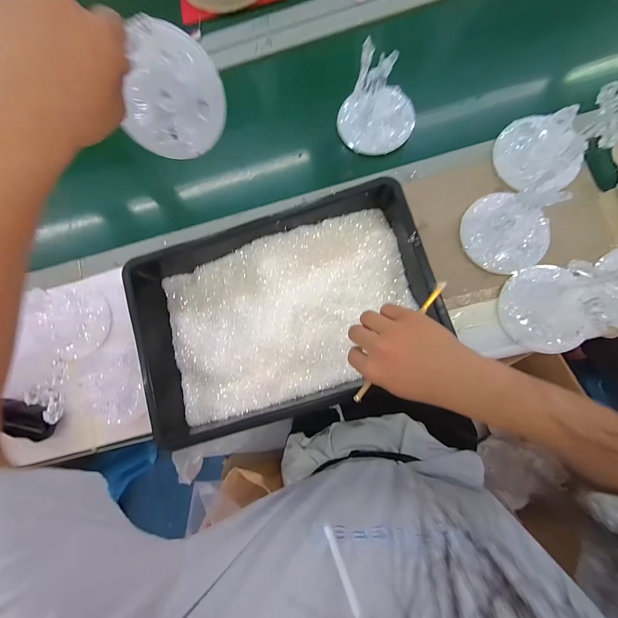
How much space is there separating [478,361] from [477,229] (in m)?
0.269

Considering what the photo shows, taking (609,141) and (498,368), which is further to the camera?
(609,141)

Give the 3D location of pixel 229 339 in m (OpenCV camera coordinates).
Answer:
(-0.122, 0.047, 0.428)

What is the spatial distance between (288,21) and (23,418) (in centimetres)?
85.3

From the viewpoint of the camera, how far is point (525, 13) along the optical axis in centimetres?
71.0

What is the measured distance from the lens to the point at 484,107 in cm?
89.2

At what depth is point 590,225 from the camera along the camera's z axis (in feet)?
1.550

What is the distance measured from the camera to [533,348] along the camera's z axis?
406 millimetres

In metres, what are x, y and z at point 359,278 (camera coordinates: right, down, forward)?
(0.078, -0.047, 0.427)

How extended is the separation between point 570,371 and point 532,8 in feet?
2.972

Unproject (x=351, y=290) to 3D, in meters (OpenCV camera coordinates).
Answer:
(0.065, -0.028, 0.429)

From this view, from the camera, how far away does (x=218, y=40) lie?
1.781 ft

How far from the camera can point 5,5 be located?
172 millimetres

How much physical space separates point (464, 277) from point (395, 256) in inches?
4.98

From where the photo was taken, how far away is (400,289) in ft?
1.389

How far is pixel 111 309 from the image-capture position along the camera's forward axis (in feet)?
1.623

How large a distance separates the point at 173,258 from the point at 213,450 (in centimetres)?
90.9

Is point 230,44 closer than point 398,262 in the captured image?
No

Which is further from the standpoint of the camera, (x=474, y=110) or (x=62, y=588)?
(x=474, y=110)

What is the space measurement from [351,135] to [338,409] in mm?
507

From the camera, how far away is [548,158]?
437 mm

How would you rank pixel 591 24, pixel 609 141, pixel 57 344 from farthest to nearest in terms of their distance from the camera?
pixel 591 24 > pixel 57 344 > pixel 609 141

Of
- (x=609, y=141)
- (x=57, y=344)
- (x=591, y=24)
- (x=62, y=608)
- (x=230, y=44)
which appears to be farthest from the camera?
(x=591, y=24)
